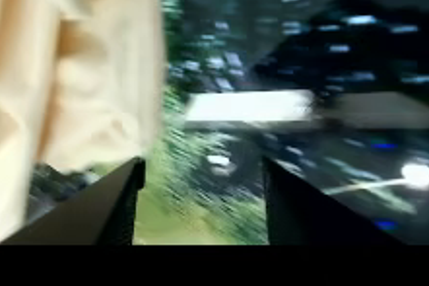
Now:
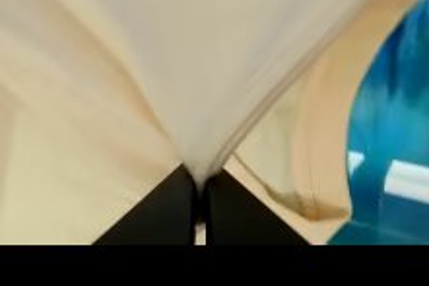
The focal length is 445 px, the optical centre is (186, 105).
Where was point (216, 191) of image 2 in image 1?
on the gripper
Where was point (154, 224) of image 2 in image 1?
on the gripper
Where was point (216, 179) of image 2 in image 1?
on the gripper
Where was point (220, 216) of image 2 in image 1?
on the gripper
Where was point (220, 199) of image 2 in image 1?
on the gripper
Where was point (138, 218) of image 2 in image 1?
on the gripper
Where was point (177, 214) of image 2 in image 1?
on the gripper
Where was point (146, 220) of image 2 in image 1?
on the gripper
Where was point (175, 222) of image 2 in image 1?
on the gripper
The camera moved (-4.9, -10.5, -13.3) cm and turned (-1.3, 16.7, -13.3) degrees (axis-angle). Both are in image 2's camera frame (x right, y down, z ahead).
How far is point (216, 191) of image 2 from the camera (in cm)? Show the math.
In image 1: it moves with the camera, so can't triangulate
Estimated depth ≈ 13.5 cm
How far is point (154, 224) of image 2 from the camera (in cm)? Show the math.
In image 1: it moves with the camera, so can't triangulate
Estimated depth ≈ 11.3 cm
